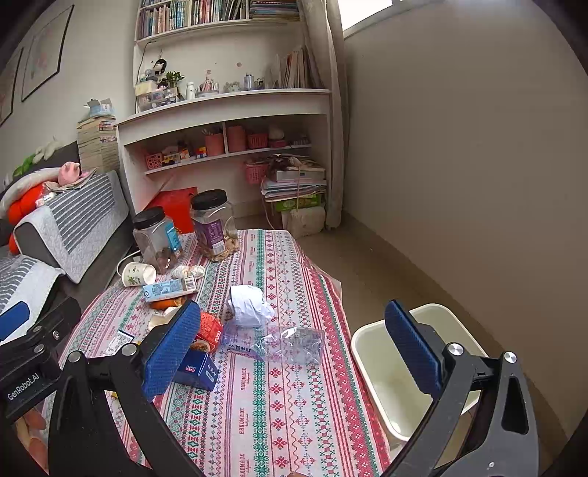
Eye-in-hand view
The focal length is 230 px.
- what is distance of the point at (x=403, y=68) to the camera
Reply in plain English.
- The estimated depth of the point at (x=403, y=68) from the camera is 56.8 centimetres.
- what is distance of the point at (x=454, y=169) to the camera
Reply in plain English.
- The estimated depth of the point at (x=454, y=169) from the camera is 52.8 centimetres.
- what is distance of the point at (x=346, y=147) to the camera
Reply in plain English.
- The estimated depth of the point at (x=346, y=147) from the camera is 107.2 centimetres.
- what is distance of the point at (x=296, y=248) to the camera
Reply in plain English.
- The estimated depth of the point at (x=296, y=248) from the camera is 64.1 centimetres.
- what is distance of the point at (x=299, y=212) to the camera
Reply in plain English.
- The estimated depth of the point at (x=299, y=212) from the camera is 111.0 centimetres.
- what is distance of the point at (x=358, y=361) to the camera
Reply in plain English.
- The estimated depth of the point at (x=358, y=361) from the camera is 29.8 centimetres.
